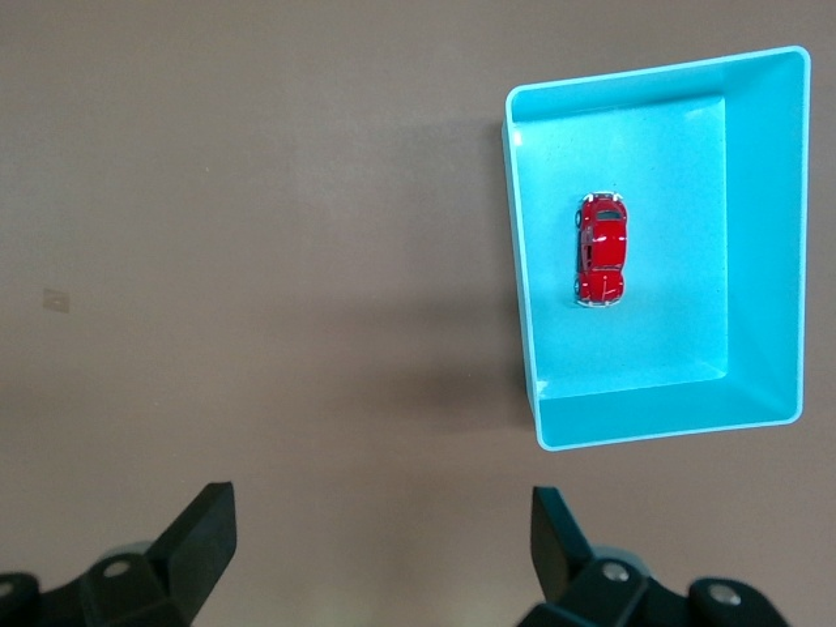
Prompt: Is the width of the toy seen at <602, 214> over 80 mm?
[a] Yes [b] No
Response: b

Prompt: where is the toy seen at <602, 214> relative to the blue box seen at <700, 140> in camera left/right, up/down, forward/back terms?
[a] right by 104 mm, then up by 78 mm, then back by 12 mm [b] right by 104 mm, then down by 78 mm, then back by 12 mm [c] left by 104 mm, then down by 78 mm, then back by 12 mm [d] left by 104 mm, then up by 78 mm, then back by 12 mm
Response: c

